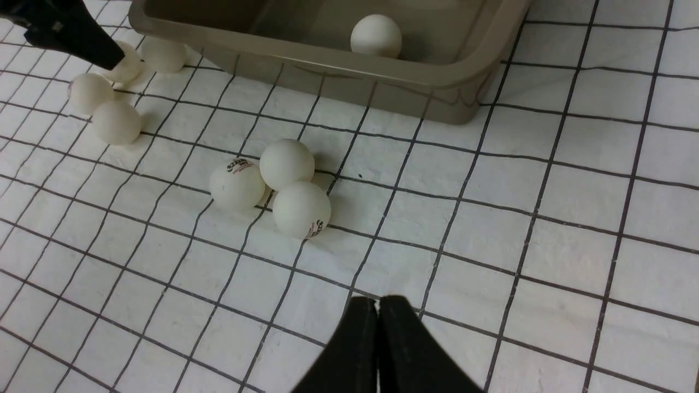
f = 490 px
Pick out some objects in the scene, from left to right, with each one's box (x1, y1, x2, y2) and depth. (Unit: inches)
- white ping pong ball: [92, 100, 141, 145]; 17.1 in
- gray plastic bin: [129, 0, 530, 124]; 15.4 in
- white ping pong ball: [140, 37, 187, 73]; 18.1 in
- white ping pong ball: [210, 158, 266, 212]; 14.0 in
- white ping pong ball: [259, 139, 315, 190]; 13.8 in
- white ping pong ball: [273, 182, 331, 239]; 12.9 in
- white ping pong ball: [351, 14, 402, 58]; 14.9 in

